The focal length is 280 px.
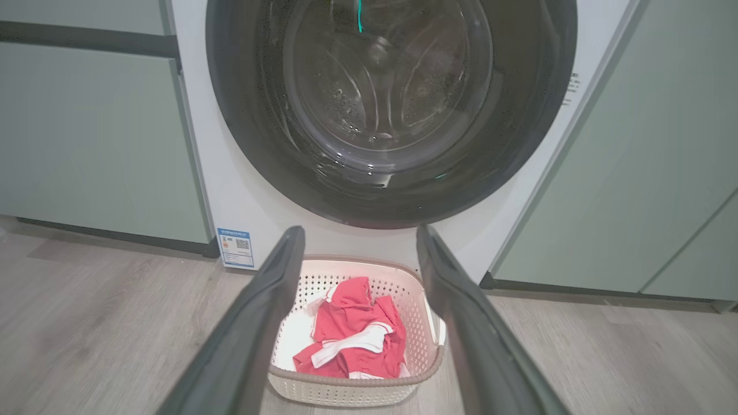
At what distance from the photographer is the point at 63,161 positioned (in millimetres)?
537

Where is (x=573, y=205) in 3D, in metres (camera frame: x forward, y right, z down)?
(0.566, 0.417, -0.030)

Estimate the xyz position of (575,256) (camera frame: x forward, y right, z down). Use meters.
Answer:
(0.655, 0.487, 0.088)

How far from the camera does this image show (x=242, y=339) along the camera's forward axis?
0.06 m

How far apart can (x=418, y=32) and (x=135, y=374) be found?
76.2 cm

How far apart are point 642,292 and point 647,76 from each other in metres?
0.62

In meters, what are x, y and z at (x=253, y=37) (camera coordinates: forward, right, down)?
(0.375, -0.157, -0.248)

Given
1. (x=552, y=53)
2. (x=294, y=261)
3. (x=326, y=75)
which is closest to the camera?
(x=294, y=261)

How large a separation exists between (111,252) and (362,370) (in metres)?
0.74

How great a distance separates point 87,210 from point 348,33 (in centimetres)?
69.2

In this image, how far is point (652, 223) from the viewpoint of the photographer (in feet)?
1.95

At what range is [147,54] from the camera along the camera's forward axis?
0.42 m

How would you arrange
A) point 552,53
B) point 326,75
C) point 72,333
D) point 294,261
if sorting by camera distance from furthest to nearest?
1. point 72,333
2. point 326,75
3. point 552,53
4. point 294,261

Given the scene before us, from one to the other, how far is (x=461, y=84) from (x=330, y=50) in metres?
0.21

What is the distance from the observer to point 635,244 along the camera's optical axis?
632 mm

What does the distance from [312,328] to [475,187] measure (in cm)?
44.0

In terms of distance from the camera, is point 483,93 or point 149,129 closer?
point 483,93

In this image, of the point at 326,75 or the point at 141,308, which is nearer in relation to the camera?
the point at 326,75

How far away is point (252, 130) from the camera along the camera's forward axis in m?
0.44

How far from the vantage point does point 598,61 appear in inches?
15.68

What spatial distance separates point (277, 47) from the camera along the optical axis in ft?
1.31

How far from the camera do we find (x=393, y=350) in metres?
0.55

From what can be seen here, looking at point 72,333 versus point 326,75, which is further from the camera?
point 72,333
